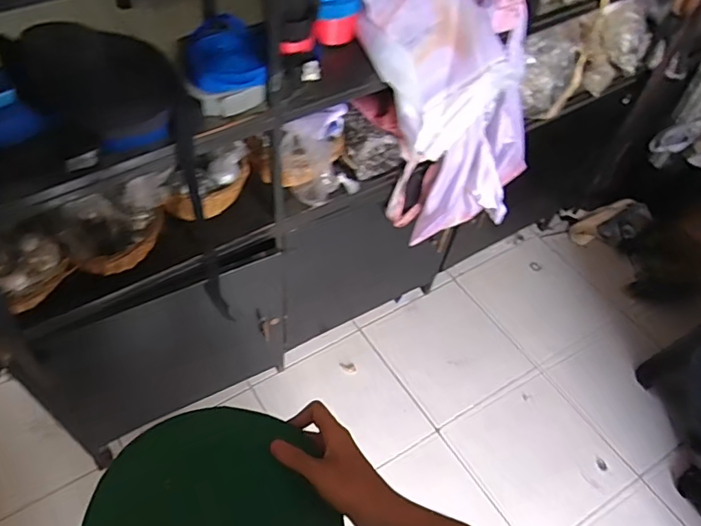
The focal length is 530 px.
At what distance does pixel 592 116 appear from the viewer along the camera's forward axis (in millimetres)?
1587

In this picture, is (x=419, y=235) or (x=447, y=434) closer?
(x=419, y=235)

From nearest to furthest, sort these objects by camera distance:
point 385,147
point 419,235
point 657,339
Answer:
point 385,147, point 419,235, point 657,339

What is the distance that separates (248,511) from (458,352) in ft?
4.189

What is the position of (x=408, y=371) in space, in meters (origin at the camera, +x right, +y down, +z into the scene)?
(0.174, 0.338, 1.613)

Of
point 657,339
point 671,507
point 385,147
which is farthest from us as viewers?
point 657,339

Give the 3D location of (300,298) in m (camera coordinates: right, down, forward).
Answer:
(-0.162, 0.116, 1.643)

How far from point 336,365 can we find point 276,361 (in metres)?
0.188

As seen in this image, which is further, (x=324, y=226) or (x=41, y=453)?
(x=324, y=226)

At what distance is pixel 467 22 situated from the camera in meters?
0.974

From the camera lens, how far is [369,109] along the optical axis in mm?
1084

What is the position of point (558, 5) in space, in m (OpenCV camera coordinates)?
(0.391, -0.486, 1.100)

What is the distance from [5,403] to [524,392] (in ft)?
4.934

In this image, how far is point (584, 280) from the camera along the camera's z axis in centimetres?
187.2

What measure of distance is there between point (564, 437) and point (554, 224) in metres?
0.802

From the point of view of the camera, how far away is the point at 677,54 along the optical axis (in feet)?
4.711

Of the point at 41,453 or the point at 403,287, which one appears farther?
the point at 403,287

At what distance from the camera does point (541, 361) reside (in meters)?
1.724

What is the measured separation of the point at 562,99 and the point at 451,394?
83.1 cm

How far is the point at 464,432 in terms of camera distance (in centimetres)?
150.6

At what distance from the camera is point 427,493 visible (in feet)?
4.784

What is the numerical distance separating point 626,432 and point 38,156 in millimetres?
1681

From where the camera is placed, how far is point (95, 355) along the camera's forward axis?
1586 millimetres
